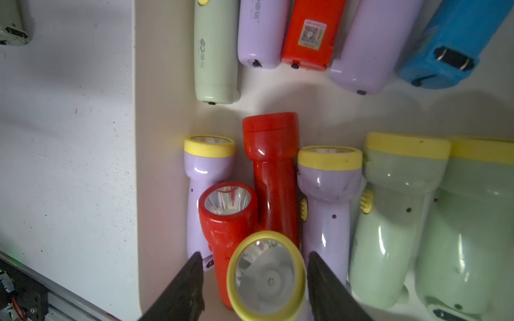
Give the along-axis distance from the fingertip plane to the red flashlight at [270, 132].
=> 64 mm
how about the red flashlight at [270, 132], up or down from the gripper axis in the gripper cam?
=> up
What lateral offset do the fingertips have to make up to be aligned with the red flashlight at [270, 132]?
=> right: 10 mm
